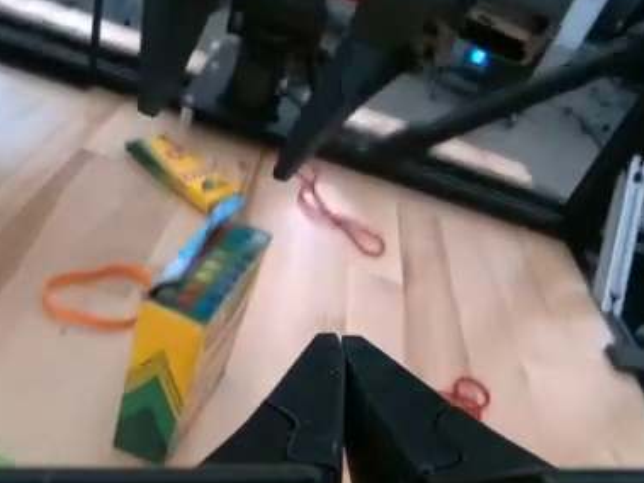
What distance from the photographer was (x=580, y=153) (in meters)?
3.596

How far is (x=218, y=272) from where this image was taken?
220mm

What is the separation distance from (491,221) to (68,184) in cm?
40.6

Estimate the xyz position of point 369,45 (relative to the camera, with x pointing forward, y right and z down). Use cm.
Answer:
(18.3, 1.5, -6.4)

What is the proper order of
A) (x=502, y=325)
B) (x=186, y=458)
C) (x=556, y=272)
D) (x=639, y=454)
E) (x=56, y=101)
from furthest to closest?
(x=556, y=272) > (x=56, y=101) > (x=502, y=325) > (x=639, y=454) > (x=186, y=458)

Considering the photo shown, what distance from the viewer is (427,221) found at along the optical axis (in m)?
0.533

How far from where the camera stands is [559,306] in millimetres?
489

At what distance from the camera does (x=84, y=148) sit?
1.441 feet

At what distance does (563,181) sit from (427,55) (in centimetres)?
320.8

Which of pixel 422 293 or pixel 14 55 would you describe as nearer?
pixel 422 293

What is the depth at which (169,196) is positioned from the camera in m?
0.425

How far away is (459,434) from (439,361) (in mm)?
323

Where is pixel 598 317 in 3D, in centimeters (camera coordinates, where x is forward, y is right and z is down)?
(49.8, 24.5, 6.8)

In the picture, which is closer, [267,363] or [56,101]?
[267,363]

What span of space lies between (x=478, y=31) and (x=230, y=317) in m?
0.149

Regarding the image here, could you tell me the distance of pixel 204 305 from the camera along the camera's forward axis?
8.05 inches

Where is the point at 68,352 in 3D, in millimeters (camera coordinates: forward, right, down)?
(281, -134, 59)

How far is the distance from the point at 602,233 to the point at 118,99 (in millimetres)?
503

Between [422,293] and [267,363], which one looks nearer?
[267,363]

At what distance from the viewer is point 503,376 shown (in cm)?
38.6

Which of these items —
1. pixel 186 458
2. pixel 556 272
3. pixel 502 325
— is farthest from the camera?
pixel 556 272

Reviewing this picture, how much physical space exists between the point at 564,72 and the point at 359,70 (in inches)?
15.60

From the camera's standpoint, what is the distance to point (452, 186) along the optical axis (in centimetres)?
57.6
